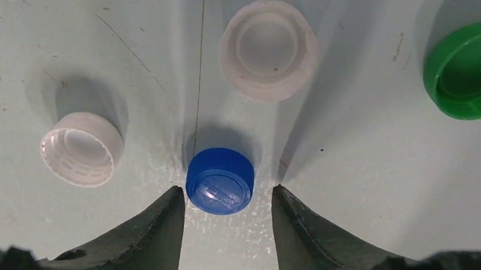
Toward which side of the frame must the blue cap located at (219, 173) be moved to get to the white cap located at (81, 146)? Pick left or right.
A: right
B: left
Answer: B
Is the white cap located at (81, 146) too wide to fit between gripper fingers opened all the way to 5 cm?
A: Yes
B: No
Answer: B
Can you confirm whether the blue cap located at (219, 173) is narrower than 1 cm?
A: Yes
B: No
Answer: B
